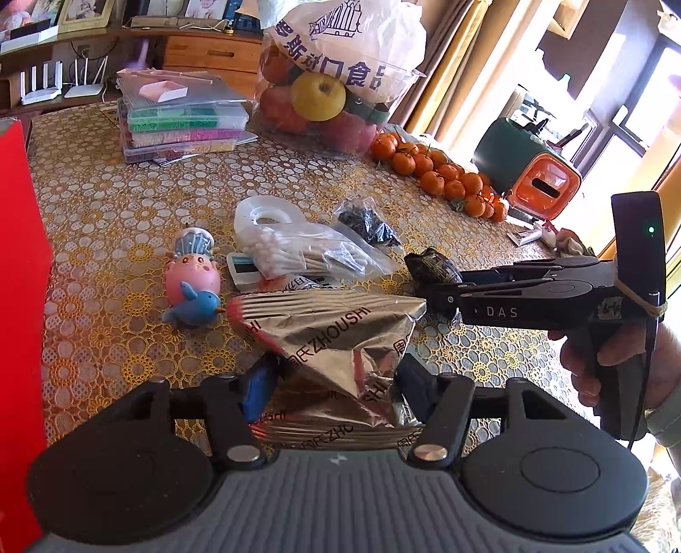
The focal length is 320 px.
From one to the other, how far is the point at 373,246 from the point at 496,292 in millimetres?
127

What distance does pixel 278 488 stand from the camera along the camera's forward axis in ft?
0.161

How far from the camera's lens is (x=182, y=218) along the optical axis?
23.6cm

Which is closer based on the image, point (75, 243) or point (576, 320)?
point (576, 320)

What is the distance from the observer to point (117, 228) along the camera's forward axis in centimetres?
20.4

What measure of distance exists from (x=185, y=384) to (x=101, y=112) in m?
0.416

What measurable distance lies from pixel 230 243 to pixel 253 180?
0.098 meters

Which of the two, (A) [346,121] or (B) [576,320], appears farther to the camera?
(A) [346,121]

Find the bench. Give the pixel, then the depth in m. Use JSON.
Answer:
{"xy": [107, 221], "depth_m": 0.203}

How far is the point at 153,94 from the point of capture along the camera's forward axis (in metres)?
0.256

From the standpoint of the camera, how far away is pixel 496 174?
50.2cm

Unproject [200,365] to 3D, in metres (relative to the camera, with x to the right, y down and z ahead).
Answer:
(-0.078, 0.047, 0.166)

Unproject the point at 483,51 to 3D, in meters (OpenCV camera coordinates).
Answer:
(0.678, -1.075, 1.068)

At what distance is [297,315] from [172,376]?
82mm

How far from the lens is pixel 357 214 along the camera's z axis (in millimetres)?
273

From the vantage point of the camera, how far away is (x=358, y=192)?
359 mm

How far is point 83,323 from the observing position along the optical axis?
148 millimetres

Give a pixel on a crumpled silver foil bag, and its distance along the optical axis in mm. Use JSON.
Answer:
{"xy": [336, 336], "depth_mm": 144}

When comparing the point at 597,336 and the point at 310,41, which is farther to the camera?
the point at 310,41
